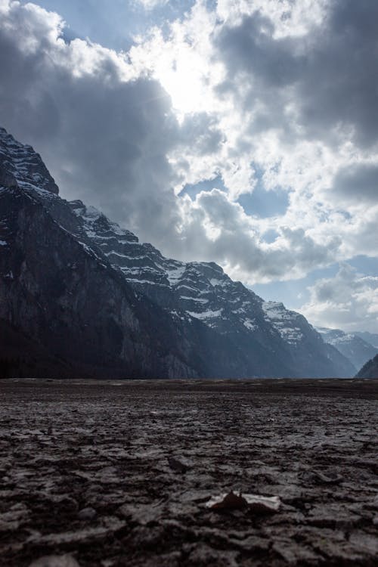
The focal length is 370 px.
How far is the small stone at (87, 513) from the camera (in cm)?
339.6
